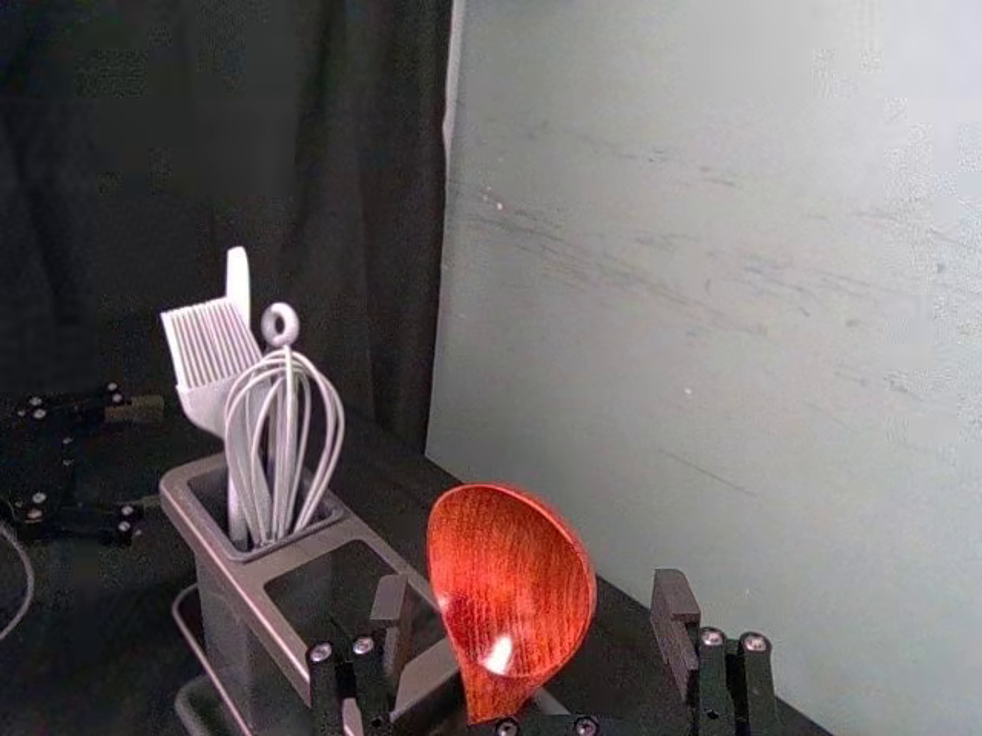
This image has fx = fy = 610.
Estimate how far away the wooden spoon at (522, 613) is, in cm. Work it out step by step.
Physical size ~ 6.5 cm
Opposite edges: (487, 485), (541, 683)
Size in pixels = sqrt((541 - 487)**2 + (683 - 485)**2) = 205 px
Distance from the camera = focal length * physical size / size in pixels = 610 * 6.5 / 205 = 19.3 cm
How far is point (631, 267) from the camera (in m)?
0.71
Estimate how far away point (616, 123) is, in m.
0.68
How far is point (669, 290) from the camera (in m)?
0.69
